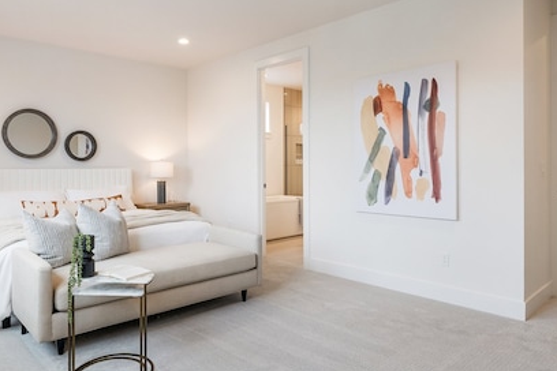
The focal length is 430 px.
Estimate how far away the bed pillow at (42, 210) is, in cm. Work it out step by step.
Endpoints: (22, 208), (59, 208)
Actual size ≈ 36.3 cm
Size in the image = 59 - 22 = 37 px
Distance = focal length · actual size / size in the image = 430 · 36.3 / 37 = 421.9 cm
